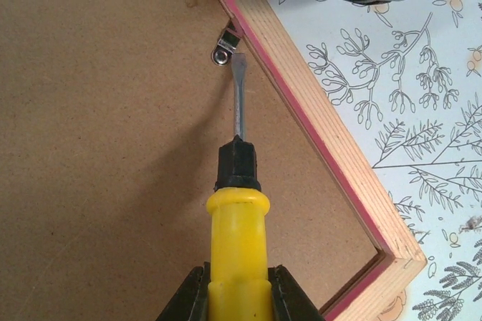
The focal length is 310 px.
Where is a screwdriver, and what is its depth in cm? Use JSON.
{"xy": [239, 314], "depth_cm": 7.1}
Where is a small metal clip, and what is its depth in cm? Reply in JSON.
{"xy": [230, 36], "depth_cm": 13.7}
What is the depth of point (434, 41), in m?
0.180
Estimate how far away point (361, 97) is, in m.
0.162
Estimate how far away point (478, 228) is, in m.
0.178
